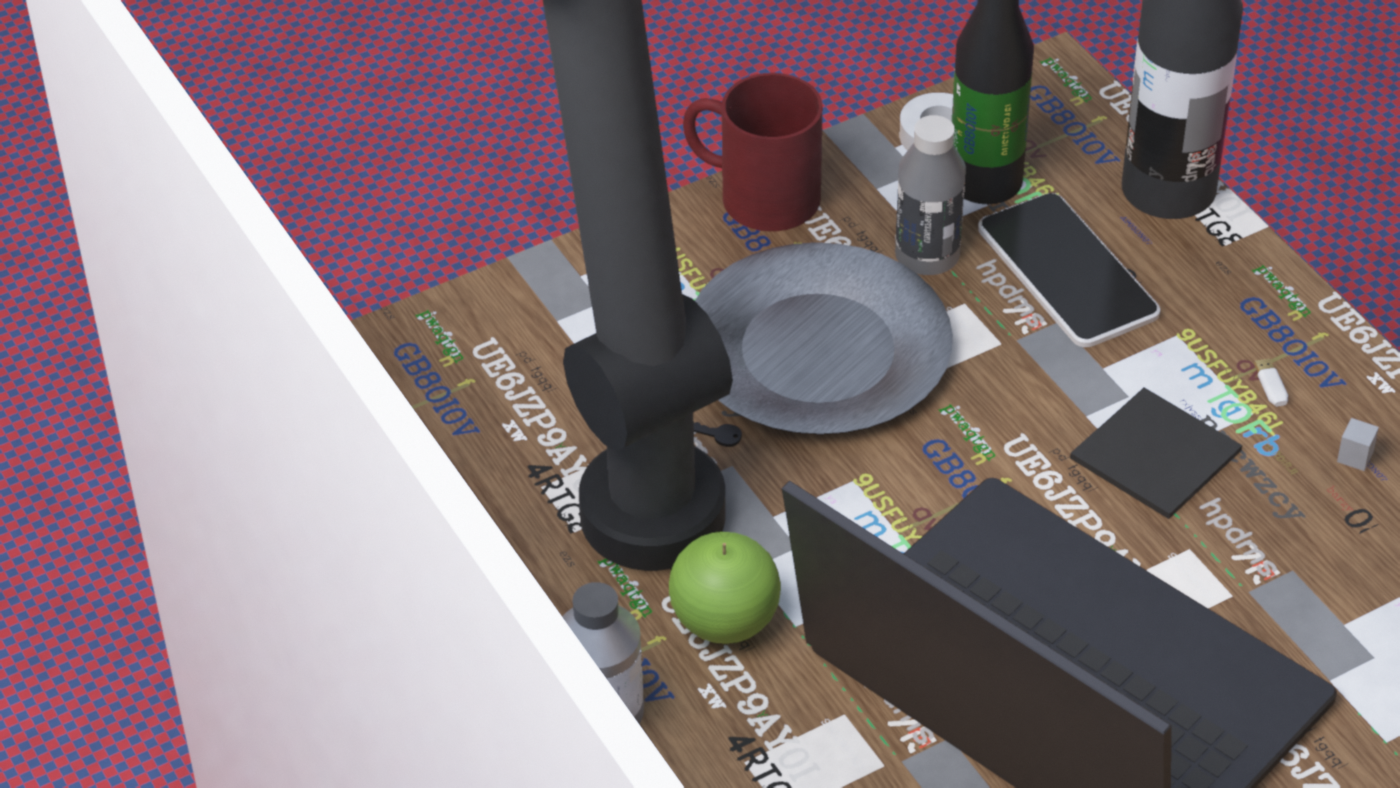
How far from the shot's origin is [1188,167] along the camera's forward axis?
243.4 centimetres

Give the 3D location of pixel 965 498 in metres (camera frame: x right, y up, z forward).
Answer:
(0.192, -0.075, 2.257)

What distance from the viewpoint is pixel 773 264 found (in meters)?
2.424

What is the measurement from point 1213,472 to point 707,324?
0.411m

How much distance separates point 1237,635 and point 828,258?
46.6cm

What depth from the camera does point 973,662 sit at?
2.002 metres

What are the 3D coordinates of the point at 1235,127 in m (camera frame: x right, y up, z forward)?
(0.661, 0.329, 3.862)

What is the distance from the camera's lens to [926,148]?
2.354 meters

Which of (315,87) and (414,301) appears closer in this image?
(414,301)

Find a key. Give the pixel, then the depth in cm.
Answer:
(721, 433), 231.6 cm

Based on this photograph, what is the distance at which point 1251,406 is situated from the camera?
7.653ft

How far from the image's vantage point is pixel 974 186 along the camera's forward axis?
2477 mm

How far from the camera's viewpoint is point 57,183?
3.819 m

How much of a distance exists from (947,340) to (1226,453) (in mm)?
227

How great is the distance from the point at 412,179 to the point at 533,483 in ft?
5.178

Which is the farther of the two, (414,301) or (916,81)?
(916,81)

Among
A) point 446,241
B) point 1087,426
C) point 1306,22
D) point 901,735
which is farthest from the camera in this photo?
point 1306,22

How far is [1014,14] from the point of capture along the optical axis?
7.783 ft

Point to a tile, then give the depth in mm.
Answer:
[1156,452], 2293 mm
